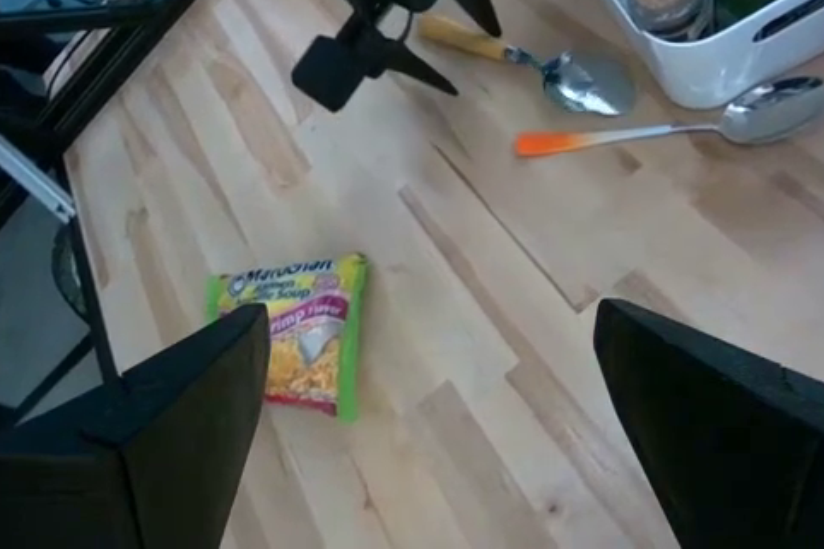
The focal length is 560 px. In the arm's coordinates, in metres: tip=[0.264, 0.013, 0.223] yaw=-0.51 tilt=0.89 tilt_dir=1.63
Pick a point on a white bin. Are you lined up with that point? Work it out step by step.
White bin: at (708, 70)
Spot straight below the gripper: (659, 403)
Gap right in the picture ≈ 0.055 m
Gap up in the picture ≈ 0.158 m
Picture right, in the arm's axes = (cos(yaw), sin(yaw)) = (cos(-0.51), sin(-0.51)) = (0.873, -0.488)
Picture up, in the arm's axes = (-sin(yaw), cos(yaw)) = (0.488, 0.873)
Move = gap right × picture right + gap up × picture up = 0.055 × (0.873, -0.488) + 0.158 × (0.488, 0.873) = (0.125, 0.111) m
New position = tip + move = (0.264, 0.013) + (0.125, 0.111) = (0.389, 0.124) m
Distance to move = √(0.125² + 0.111²) = 0.167 m
Lined up (within 0.02 m)? 0.167 ≥ 0.02, so no
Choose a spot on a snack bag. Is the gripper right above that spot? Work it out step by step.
Snack bag: at (310, 291)
Spot straight below the gripper: (659, 403)
Gap right in the picture ≈ -0.203 m
Gap up in the picture ≈ 0.079 m
Picture right, in the arm's axes = (cos(yaw), sin(yaw)) = (cos(-0.51), sin(-0.51)) = (0.873, -0.488)
Picture up, in the arm's axes = (-sin(yaw), cos(yaw)) = (0.488, 0.873)
Move = gap right × picture right + gap up × picture up = -0.203 × (0.873, -0.488) + 0.079 × (0.488, 0.873) = (-0.139, 0.168) m
New position = tip + move = (0.264, 0.013) + (-0.139, 0.168) = (0.125, 0.181) m
Distance to move = √((-0.139)² + 0.168²) = 0.218 m
Lined up (within 0.02 m)? 0.218 ≥ 0.02, so no
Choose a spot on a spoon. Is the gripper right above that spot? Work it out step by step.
Spoon: at (788, 103)
Spot straight below the gripper: (659, 403)
Gap right in the picture ≈ 0.086 m
Gap up in the picture ≈ 0.142 m
Picture right, in the arm's axes = (cos(yaw), sin(yaw)) = (cos(-0.51), sin(-0.51)) = (0.873, -0.488)
Picture up, in the arm's axes = (-sin(yaw), cos(yaw)) = (0.488, 0.873)
Move = gap right × picture right + gap up × picture up = 0.086 × (0.873, -0.488) + 0.142 × (0.488, 0.873) = (0.144, 0.082) m
New position = tip + move = (0.264, 0.013) + (0.144, 0.082) = (0.408, 0.095) m
Distance to move = √(0.144² + 0.082²) = 0.166 m
Lined up (within 0.02 m)? 0.166 ≥ 0.02, so no
